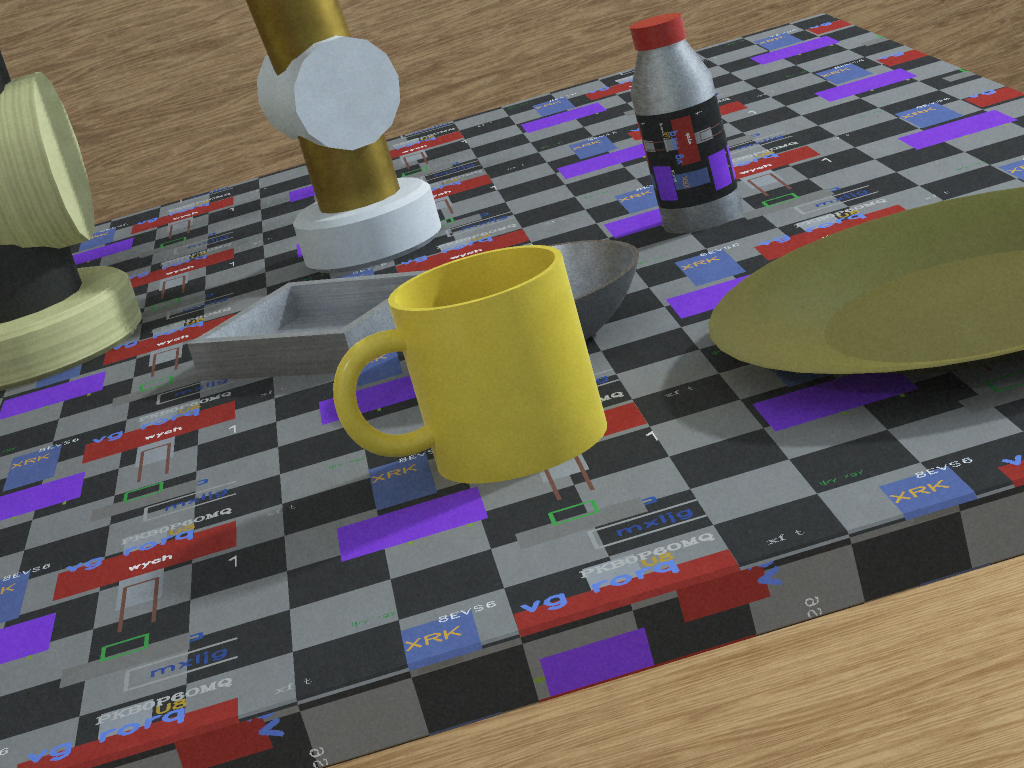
[request] Does the spot at pixel [53, 184] sit beyond the 0.9 meters mark from the camera?
[A] No
[B] Yes
[reply] [B] Yes
[request] Kindly provide the distance between the tray located at [298, 314] and the mug located at [485, 368].
[A] 0.37 meters
[B] 0.98 meters
[C] 1.58 meters
[D] 0.60 meters
[reply] [A] 0.37 meters
[request] For this photo, is the tray located at [298, 314] or the spot at pixel [160, 21] closer to the camera?
[A] the spot at pixel [160, 21]
[B] the tray located at [298, 314]
[reply] [B] the tray located at [298, 314]
[request] Estimate the camera's range to the mug located at [485, 368].
[A] 1.71 meters
[B] 0.87 meters
[reply] [B] 0.87 meters
[request] what is distance between the spot at pixel [53, 184] and the bottle located at [681, 129]
[A] 0.16 meters
[B] 0.24 meters
[C] 0.38 meters
[reply] [C] 0.38 meters
[request] From where the camera is, is the spot at pixel [488, 261] the more distant one compared to the bottle located at [681, 129]?
[A] Yes
[B] No
[reply] [B] No
[request] distance camera the spot at pixel [292, 247]
[A] 1.42 meters
[B] 1.01 meters
[reply] [A] 1.42 meters
